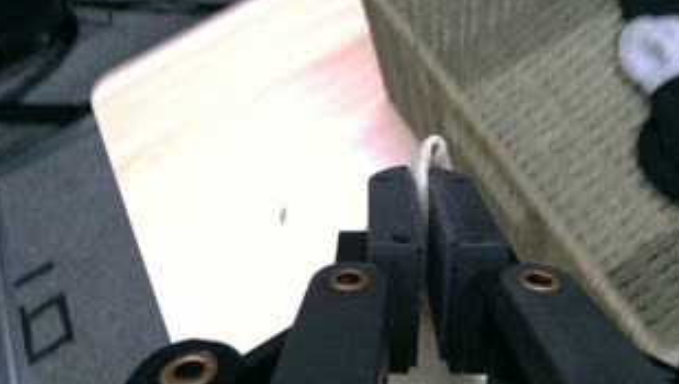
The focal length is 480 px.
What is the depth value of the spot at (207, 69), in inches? 17.5in
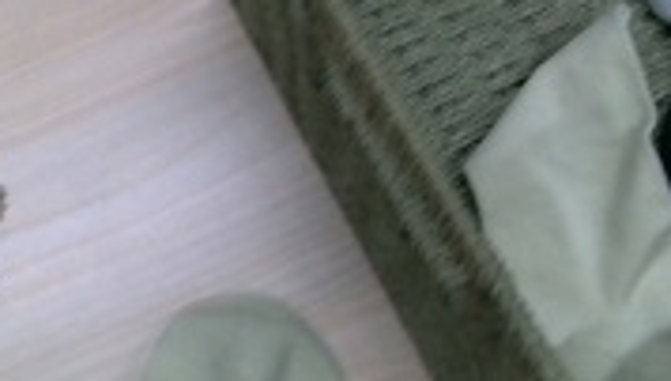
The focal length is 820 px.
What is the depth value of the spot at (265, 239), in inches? 12.3in
